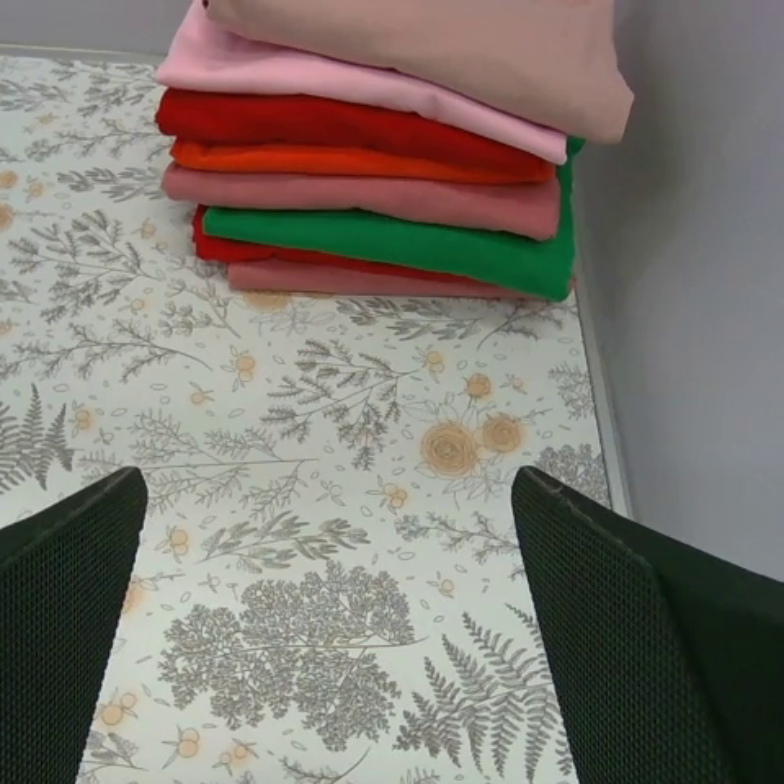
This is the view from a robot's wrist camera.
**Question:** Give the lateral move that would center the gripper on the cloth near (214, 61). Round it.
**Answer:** left 0.07 m

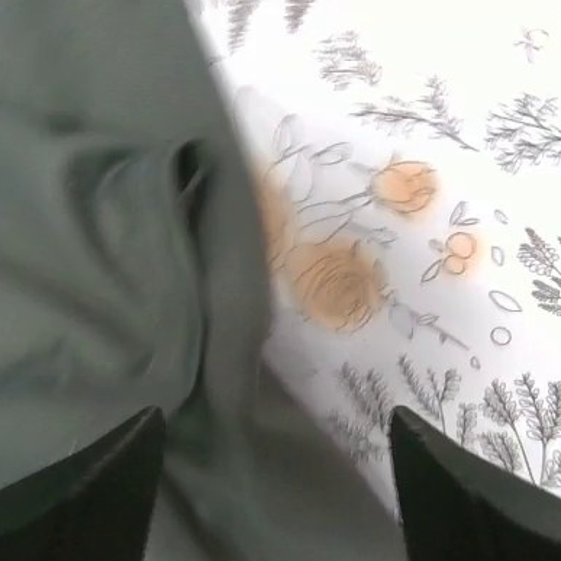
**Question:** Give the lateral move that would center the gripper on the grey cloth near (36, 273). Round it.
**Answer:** left 0.08 m

